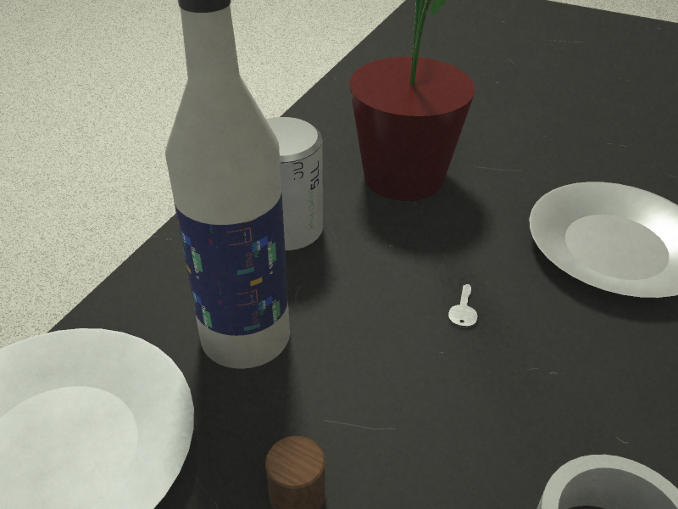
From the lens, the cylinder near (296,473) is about 43.3 cm away.
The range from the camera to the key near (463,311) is 59.6 cm.
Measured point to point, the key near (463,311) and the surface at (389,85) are 24.2 cm apart.
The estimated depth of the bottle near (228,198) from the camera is 43.7 cm.
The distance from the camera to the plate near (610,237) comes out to 67.4 cm.
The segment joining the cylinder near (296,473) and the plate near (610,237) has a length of 41.4 cm.
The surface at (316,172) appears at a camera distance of 61.5 cm.
